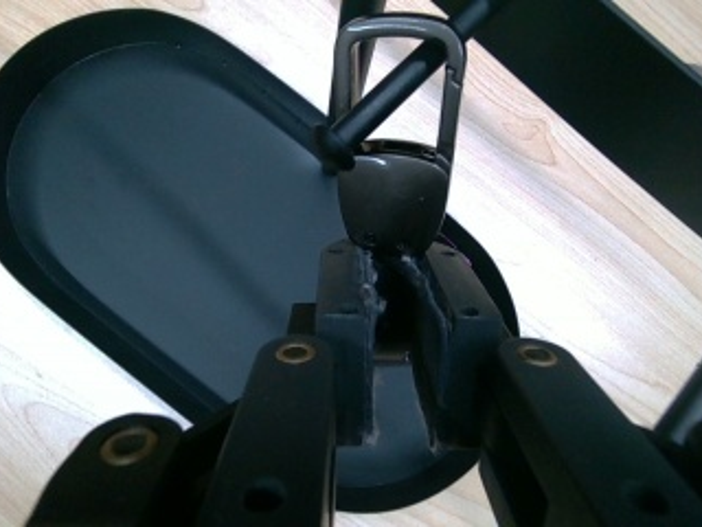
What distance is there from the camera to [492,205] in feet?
0.901

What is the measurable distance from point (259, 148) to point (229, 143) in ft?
0.055

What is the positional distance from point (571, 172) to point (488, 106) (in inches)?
2.47

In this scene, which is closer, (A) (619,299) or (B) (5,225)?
(B) (5,225)

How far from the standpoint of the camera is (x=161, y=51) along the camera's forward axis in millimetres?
257

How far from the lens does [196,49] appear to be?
0.844ft

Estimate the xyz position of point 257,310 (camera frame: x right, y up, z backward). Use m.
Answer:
(-0.050, -0.025, -0.254)

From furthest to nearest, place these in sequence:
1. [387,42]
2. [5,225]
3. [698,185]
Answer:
1. [387,42]
2. [5,225]
3. [698,185]

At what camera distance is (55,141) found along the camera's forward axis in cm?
25.1

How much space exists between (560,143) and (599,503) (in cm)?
27.3

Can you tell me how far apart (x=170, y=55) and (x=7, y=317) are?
0.162m

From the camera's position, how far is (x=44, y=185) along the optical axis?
24.8cm

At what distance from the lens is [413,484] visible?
24.9 centimetres

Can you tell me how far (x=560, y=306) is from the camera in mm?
273

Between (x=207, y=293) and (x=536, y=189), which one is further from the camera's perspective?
(x=536, y=189)

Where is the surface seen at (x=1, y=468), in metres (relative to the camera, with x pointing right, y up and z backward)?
(-0.175, -0.103, -0.236)

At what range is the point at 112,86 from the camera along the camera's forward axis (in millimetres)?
256

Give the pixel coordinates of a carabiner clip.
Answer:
[393, 132]
